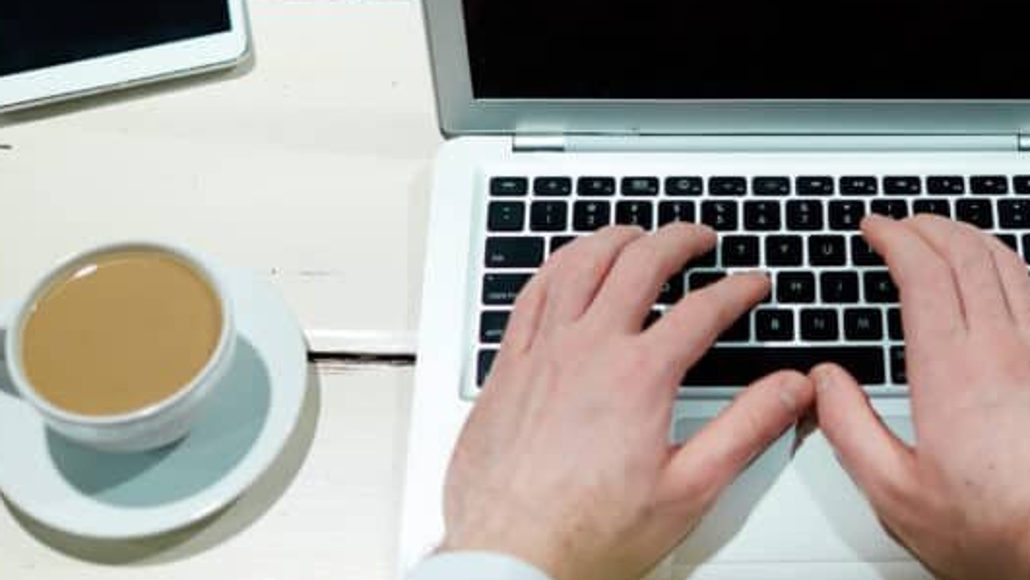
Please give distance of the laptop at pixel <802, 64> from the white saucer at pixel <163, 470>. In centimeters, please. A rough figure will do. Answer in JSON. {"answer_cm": 32}
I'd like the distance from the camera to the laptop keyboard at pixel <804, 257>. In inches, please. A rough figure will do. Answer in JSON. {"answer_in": 36}
